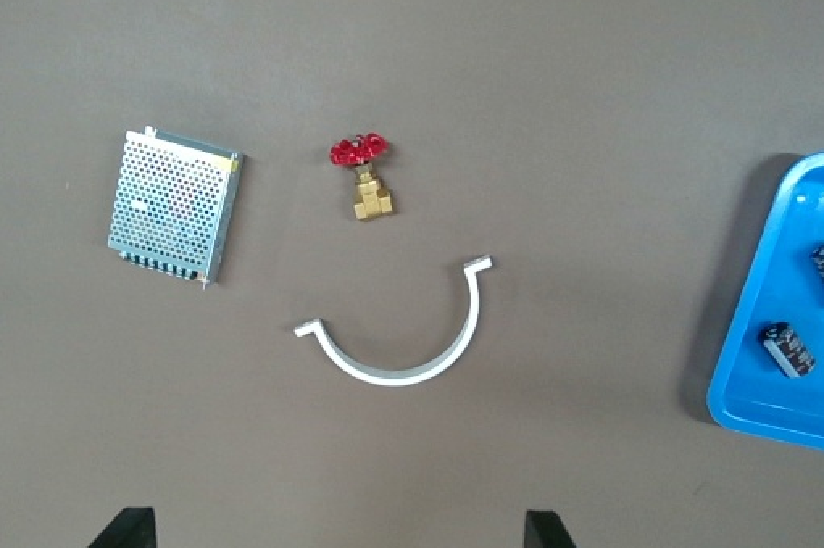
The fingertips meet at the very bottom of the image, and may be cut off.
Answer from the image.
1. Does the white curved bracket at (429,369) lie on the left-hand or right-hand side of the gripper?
right
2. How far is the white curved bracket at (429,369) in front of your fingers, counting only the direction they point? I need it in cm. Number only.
44.2
